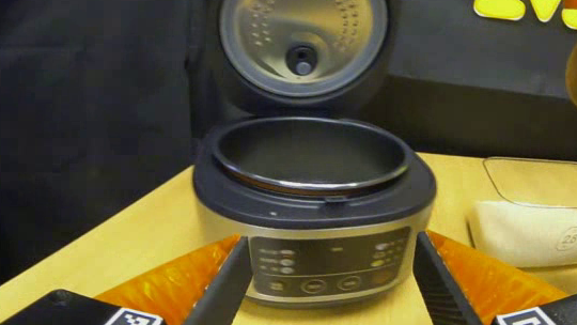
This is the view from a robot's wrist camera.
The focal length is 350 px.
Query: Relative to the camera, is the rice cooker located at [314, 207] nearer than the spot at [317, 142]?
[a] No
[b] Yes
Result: b
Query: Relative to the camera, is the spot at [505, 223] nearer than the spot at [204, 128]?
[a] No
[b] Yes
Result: b
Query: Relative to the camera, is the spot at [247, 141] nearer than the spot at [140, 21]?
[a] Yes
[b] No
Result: a
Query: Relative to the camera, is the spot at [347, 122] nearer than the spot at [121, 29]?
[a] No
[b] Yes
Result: b
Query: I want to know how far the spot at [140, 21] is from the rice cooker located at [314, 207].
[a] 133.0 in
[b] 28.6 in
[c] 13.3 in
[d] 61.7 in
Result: b
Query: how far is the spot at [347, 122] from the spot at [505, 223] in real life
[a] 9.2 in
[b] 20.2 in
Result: a
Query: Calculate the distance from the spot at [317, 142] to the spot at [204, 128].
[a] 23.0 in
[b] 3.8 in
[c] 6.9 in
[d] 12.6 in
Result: a
